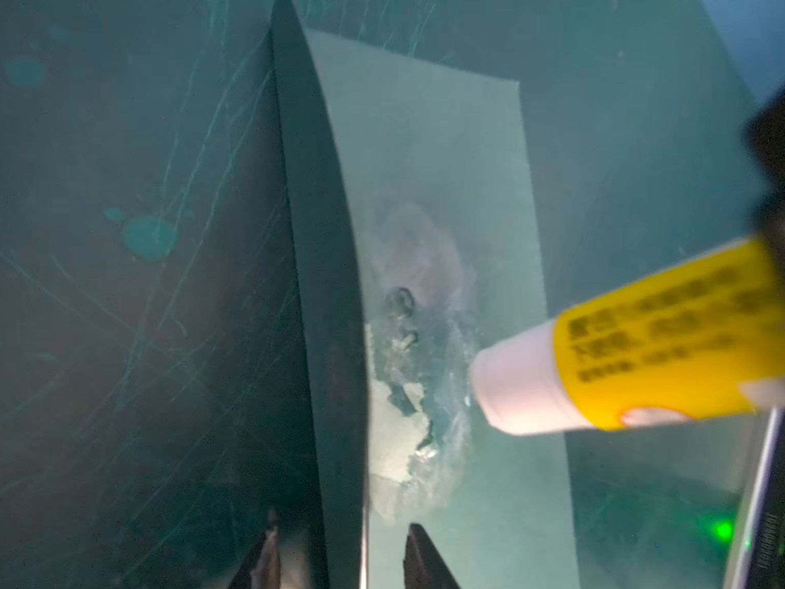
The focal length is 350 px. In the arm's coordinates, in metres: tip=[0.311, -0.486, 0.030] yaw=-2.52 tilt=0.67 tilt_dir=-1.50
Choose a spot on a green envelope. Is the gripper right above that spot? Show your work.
Green envelope: at (433, 160)
Where the gripper would land: (336, 516)
Offset right in the image ≈ 0.039 m
Offset up in the image ≈ 0.111 m
Image right, in the arm's axes = (cos(yaw), sin(yaw)) = (cos(-2.52), sin(-2.52)) = (-0.813, -0.582)
Image up, in the arm's axes = (-sin(yaw), cos(yaw)) = (0.582, -0.813)
Move = offset right × image right + offset up × image up = 0.039 × (-0.813, -0.582) + 0.111 × (0.582, -0.813) = (0.033, -0.113) m
Target = tip + move = (0.311, -0.486) + (0.033, -0.113) = (0.344, -0.599) m
Length of the move = √(0.033² + (-0.113)²) = 0.118 m
Lined up (within 0.02 m)? 0.118 ≥ 0.02, so no
